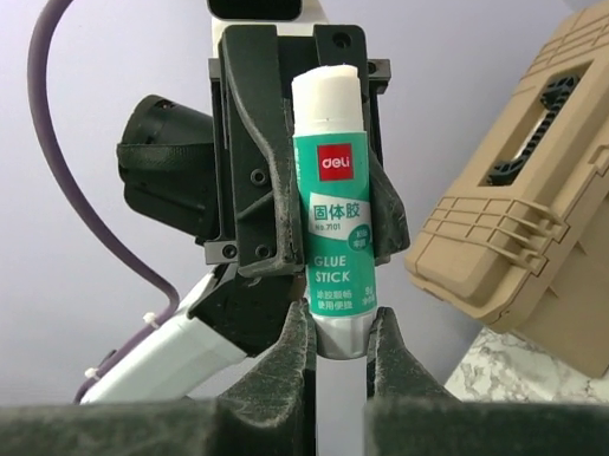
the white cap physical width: 17 millimeters
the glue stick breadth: 17 millimeters
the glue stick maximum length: 75 millimeters
